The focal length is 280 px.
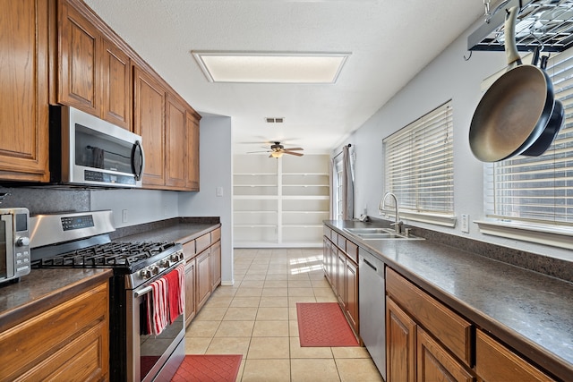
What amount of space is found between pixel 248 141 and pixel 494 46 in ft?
15.8

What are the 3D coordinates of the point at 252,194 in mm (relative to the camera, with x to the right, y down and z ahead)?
(-848, 88, 6906)

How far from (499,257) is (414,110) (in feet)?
4.99

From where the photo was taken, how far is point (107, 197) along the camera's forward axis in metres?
2.37

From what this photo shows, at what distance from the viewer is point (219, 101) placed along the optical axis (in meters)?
3.21

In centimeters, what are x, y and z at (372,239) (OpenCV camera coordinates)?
(75, 42, 242)

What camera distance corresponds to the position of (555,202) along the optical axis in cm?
127

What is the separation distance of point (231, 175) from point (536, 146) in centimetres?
329

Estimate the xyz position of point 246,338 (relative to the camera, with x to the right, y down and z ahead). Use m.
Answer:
(-0.35, 1.31, 2.49)

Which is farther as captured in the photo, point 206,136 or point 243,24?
point 206,136

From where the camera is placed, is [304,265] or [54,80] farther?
[304,265]

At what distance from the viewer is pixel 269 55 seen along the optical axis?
7.04ft

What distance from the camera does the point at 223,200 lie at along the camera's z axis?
3877mm

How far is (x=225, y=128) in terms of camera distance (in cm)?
390

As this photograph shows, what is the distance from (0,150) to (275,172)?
19.2 ft

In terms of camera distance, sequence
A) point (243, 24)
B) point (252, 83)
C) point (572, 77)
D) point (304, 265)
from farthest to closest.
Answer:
point (304, 265) > point (252, 83) > point (243, 24) > point (572, 77)

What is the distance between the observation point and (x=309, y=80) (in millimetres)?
2686

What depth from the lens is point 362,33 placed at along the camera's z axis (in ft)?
6.08

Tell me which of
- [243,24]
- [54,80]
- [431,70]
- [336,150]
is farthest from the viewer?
[336,150]

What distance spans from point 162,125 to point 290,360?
2.39m

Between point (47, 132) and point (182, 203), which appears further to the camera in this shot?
point (182, 203)

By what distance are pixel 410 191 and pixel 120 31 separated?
2732mm

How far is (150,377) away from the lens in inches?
64.1
